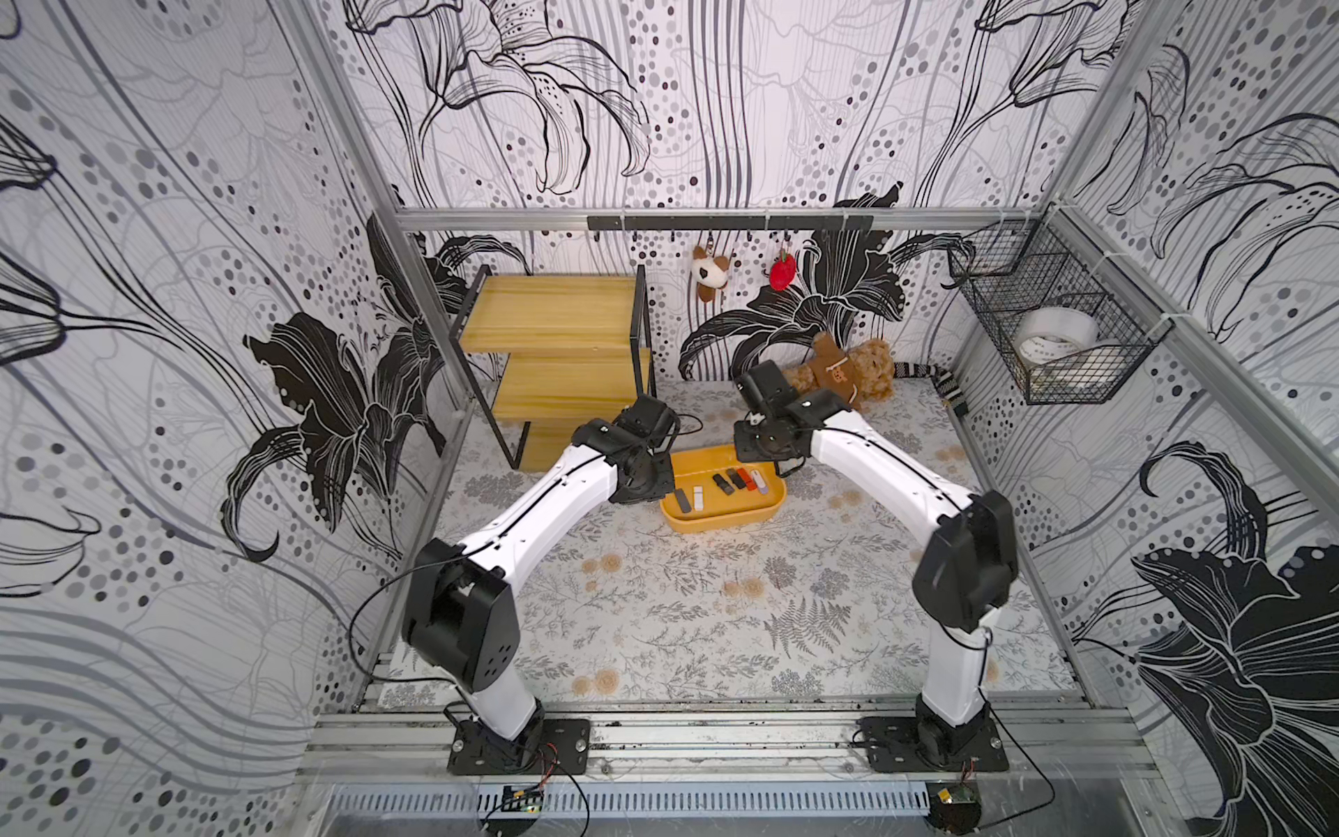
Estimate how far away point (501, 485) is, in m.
1.059
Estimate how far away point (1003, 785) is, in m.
0.714
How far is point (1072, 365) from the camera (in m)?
0.736
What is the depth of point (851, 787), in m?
0.721
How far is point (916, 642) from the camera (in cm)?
85.0
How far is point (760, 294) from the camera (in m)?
1.097
